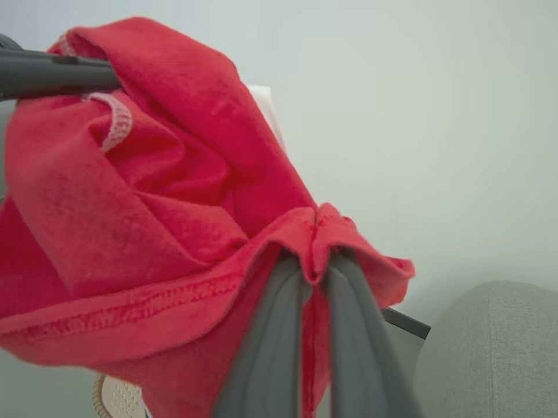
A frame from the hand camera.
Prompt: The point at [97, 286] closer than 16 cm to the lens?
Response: yes

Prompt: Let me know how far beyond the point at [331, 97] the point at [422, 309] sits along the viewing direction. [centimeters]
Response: 9.7 cm

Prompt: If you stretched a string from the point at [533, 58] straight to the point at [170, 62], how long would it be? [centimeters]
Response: 48.2 cm

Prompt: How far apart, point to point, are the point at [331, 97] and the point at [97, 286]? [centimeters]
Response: 53.0 cm

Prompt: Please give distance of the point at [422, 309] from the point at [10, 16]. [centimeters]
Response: 143.2 cm

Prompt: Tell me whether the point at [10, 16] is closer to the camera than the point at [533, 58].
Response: no

